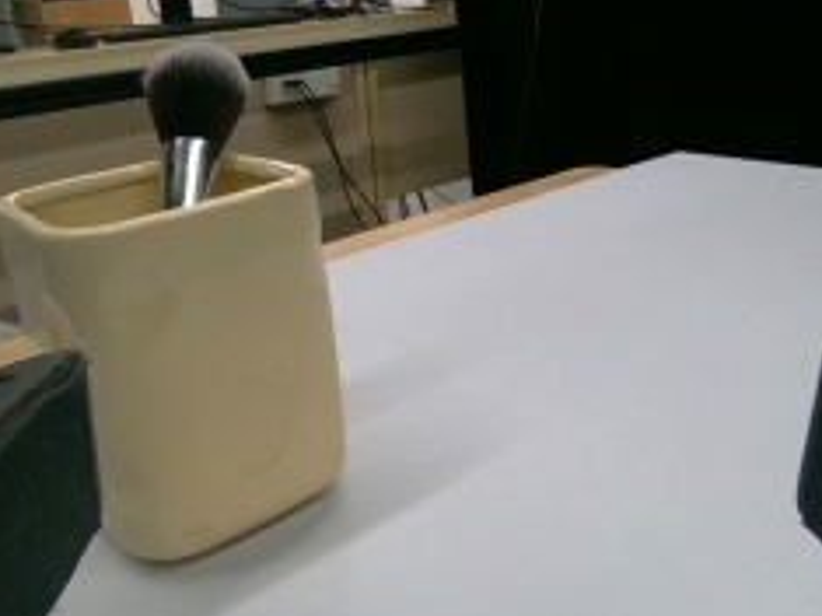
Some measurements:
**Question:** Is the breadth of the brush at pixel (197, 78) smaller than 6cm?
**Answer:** yes

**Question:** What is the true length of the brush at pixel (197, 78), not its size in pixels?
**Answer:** ~4.6cm

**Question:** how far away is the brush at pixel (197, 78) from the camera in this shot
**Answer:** ~25.2cm

